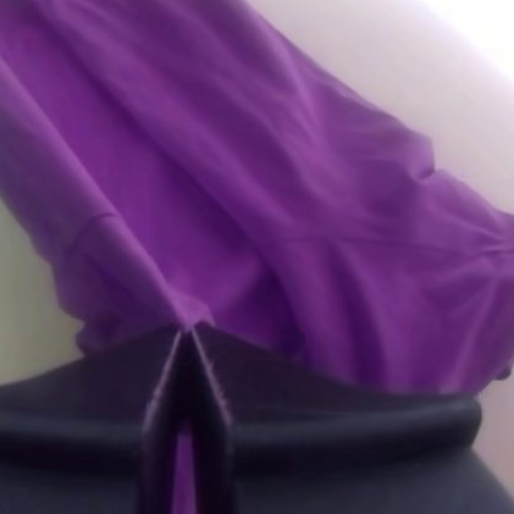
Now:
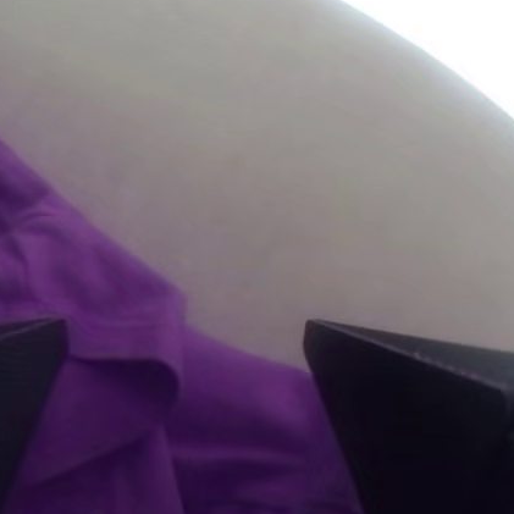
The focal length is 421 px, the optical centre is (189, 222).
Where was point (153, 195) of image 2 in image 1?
[415, 115]
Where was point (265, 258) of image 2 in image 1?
[467, 157]
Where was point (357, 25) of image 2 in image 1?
[499, 65]
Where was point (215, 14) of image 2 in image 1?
[432, 38]
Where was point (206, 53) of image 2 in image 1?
[431, 57]
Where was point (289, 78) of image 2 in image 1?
[470, 82]
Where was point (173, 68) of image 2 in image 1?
[416, 59]
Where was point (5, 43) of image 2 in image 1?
[309, 11]
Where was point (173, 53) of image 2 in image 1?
[414, 51]
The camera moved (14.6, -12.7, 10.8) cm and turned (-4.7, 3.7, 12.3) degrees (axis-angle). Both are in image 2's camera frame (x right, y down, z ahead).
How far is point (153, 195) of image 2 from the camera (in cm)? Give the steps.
Match in image 1: (415, 115)
Lens distortion: too large to triangulate
Depth ≈ 17.5 cm
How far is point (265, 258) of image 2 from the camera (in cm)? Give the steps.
Match in image 1: (467, 157)
Lens distortion: too large to triangulate
Depth ≈ 16.4 cm
